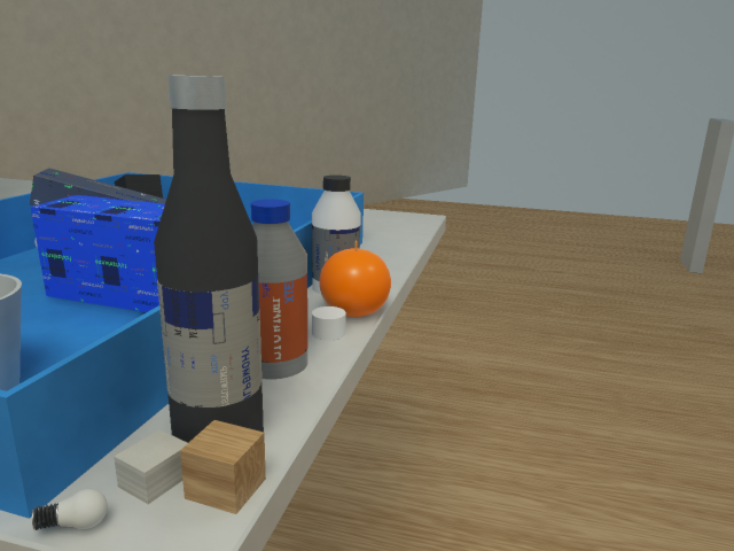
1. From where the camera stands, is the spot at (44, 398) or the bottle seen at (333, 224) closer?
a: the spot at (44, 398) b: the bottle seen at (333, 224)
a
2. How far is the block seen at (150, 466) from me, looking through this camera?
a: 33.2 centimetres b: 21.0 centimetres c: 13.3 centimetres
a
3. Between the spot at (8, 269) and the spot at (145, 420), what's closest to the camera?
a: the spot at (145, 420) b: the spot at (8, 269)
a
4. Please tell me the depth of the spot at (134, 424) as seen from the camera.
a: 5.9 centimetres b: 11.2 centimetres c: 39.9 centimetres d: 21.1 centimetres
c
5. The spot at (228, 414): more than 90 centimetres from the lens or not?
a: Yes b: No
b
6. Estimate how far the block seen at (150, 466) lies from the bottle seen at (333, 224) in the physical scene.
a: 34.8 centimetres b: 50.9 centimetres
a
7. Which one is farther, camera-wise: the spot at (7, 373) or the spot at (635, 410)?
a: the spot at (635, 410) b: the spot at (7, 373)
a
